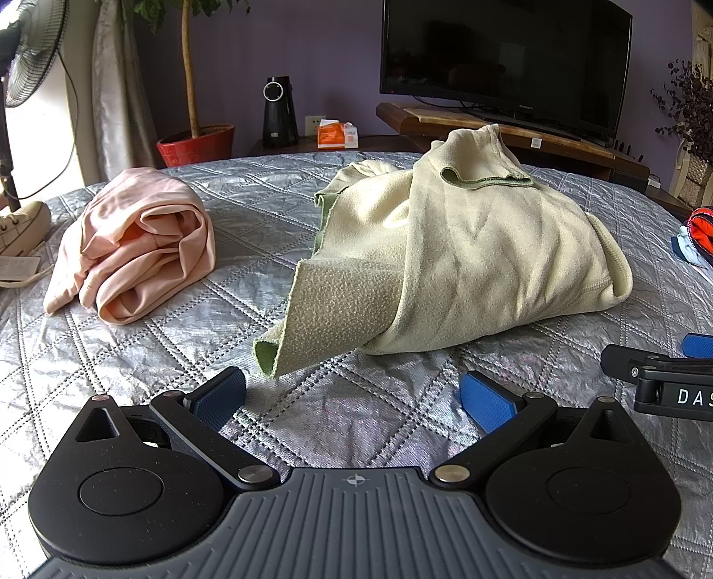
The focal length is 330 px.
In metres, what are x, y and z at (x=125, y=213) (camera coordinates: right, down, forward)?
(-0.145, -0.053, 0.168)

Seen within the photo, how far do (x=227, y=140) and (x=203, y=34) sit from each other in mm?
525

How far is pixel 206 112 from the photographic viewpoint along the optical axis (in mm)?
986

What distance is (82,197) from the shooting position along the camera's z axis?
1.147ft

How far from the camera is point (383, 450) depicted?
11.5cm

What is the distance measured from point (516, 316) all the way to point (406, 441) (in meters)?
0.075

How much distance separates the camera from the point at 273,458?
0.111m

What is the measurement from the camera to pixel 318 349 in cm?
12.2

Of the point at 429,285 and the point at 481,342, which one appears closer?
the point at 429,285

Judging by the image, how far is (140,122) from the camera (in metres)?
0.738

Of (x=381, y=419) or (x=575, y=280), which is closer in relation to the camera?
(x=381, y=419)

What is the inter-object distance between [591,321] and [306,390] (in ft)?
0.570

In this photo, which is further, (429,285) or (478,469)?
(429,285)

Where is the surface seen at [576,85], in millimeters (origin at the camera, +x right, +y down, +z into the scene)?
(766, -736, 792)

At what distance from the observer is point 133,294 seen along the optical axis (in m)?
0.170

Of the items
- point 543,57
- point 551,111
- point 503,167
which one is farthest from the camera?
point 551,111

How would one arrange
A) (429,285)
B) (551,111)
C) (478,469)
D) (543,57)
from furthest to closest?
(551,111)
(543,57)
(429,285)
(478,469)

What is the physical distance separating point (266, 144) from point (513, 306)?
3.187ft

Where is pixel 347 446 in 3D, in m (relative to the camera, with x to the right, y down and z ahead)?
(-0.003, 0.056, 0.116)

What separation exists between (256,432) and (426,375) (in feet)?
0.248

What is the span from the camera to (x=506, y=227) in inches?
6.46

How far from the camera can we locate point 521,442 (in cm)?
6.4

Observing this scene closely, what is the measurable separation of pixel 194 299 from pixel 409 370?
12.8 cm
